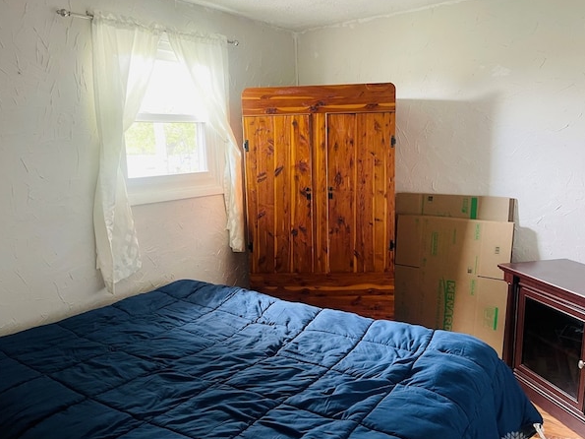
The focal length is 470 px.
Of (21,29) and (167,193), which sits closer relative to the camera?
(21,29)

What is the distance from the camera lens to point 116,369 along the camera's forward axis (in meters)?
1.76

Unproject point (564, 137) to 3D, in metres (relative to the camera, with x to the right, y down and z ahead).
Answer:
(1.51, -0.45, 2.60)

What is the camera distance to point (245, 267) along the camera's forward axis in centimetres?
336

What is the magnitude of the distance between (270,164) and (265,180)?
0.34 ft

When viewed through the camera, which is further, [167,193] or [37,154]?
[167,193]

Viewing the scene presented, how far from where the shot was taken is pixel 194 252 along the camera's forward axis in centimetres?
296

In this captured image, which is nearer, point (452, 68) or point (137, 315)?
point (137, 315)

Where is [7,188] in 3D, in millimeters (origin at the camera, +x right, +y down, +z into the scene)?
(-1233, -134, 2076)

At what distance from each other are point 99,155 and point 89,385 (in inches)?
47.3

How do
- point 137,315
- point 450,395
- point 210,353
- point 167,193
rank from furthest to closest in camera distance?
point 167,193 > point 137,315 > point 210,353 > point 450,395

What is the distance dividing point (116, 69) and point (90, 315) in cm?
122

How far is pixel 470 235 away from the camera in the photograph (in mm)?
2937

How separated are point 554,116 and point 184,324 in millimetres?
2274

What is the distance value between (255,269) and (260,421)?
165cm

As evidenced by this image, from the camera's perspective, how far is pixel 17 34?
207 cm

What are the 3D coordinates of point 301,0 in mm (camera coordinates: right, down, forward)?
(53, -1292, 2813)

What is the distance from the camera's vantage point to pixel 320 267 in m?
2.97

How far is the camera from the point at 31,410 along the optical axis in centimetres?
149

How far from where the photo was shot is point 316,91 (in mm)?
2836

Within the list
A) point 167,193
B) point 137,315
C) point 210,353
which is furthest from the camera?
point 167,193

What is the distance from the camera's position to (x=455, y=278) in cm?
301

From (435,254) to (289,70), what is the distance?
1.73m
